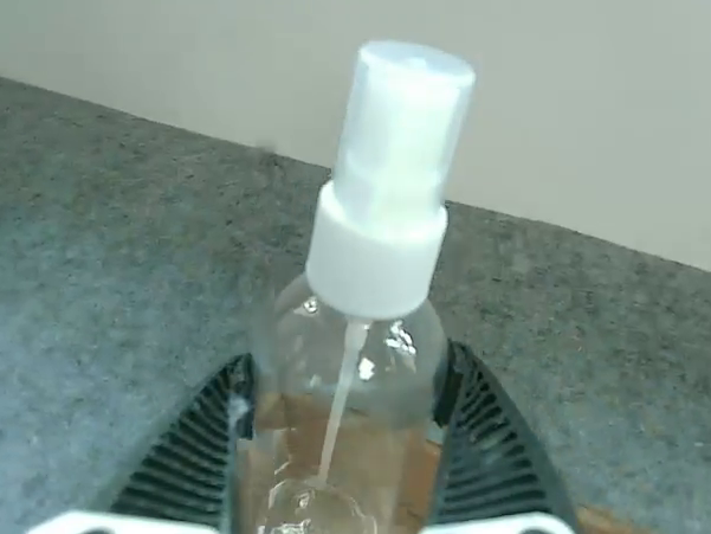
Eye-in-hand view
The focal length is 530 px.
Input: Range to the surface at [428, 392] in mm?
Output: 114 mm.
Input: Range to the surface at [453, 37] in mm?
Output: 237 mm.
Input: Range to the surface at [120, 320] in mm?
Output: 231 mm.
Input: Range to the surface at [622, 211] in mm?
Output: 258 mm.
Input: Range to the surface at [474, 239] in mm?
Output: 270 mm.
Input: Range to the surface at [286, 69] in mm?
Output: 283 mm.
